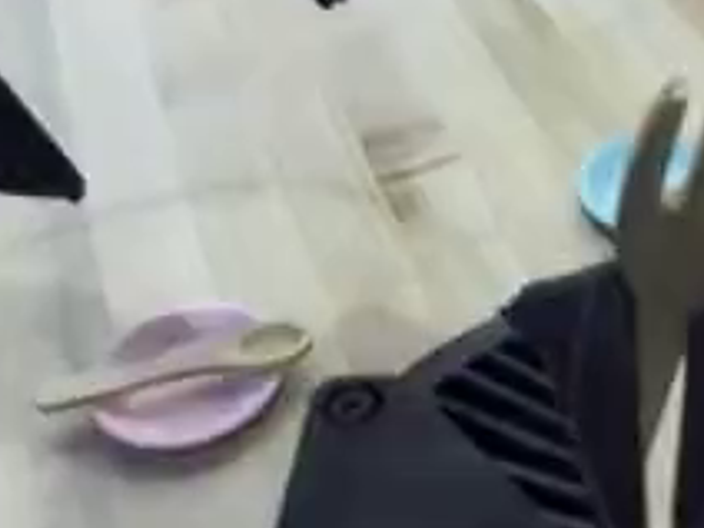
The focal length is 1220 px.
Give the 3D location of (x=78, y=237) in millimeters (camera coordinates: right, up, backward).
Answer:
(-127, 14, -637)

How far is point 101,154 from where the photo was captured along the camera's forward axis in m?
0.68

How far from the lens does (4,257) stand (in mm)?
634

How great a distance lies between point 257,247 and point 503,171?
0.418 ft

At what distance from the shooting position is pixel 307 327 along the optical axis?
573 mm

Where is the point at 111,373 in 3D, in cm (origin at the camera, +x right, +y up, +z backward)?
(-9.7, -4.6, -55.2)

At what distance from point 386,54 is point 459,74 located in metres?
0.05

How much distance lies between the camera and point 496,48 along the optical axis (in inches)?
27.81

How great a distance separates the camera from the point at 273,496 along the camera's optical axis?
0.51 metres

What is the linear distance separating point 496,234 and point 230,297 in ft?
0.42

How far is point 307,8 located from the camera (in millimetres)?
757

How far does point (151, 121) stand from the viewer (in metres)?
0.69

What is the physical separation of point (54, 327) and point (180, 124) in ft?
0.48

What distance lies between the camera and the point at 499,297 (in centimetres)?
56.6

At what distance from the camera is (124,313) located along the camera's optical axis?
595 millimetres

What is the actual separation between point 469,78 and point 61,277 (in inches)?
9.30

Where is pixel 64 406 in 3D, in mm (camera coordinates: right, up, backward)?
(-114, -58, -547)
